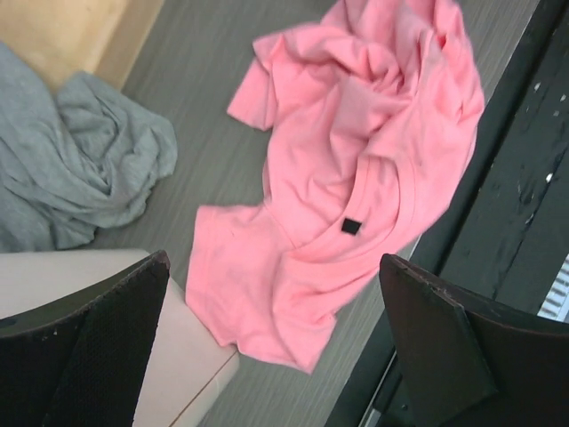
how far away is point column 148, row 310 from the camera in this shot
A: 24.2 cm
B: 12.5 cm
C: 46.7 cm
B
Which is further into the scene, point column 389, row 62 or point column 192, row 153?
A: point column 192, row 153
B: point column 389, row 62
A
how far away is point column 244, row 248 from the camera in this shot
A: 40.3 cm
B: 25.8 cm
A
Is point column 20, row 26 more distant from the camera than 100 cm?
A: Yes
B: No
B
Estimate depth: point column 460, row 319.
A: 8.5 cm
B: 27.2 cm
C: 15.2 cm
A
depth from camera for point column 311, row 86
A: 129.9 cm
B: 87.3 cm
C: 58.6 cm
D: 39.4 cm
D
